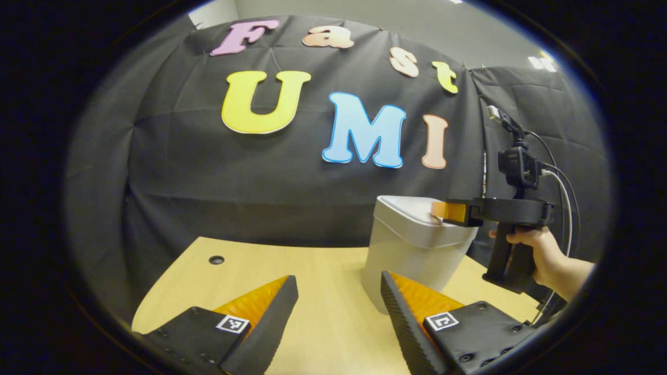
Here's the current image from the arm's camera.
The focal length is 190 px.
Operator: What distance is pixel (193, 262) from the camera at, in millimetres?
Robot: approx. 434 mm
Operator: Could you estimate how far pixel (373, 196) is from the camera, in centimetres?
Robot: approx. 74.8 cm
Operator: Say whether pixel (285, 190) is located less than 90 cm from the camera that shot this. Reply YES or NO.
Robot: YES
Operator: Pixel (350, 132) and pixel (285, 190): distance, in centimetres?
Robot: approx. 34.8 cm
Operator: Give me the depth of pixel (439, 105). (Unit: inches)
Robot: approx. 29.7 in
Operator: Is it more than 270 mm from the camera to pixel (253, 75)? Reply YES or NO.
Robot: YES
